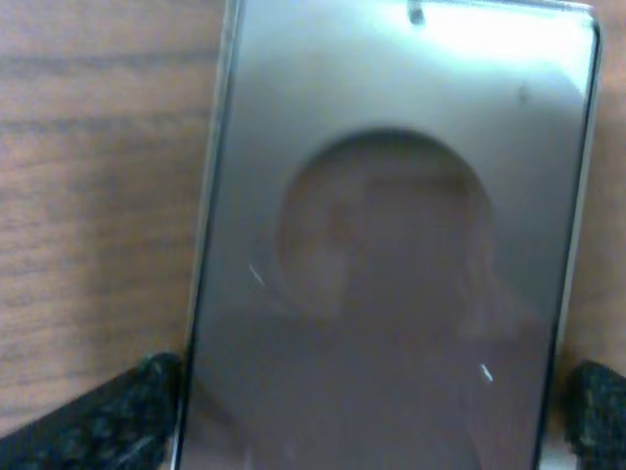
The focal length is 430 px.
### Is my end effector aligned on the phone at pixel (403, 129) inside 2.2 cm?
no

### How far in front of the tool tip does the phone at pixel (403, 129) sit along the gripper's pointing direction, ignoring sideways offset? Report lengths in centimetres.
Estimated 1.3 cm.

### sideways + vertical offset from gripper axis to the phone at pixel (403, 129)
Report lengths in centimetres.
Shift 0.6 cm to the right and 5.4 cm up.

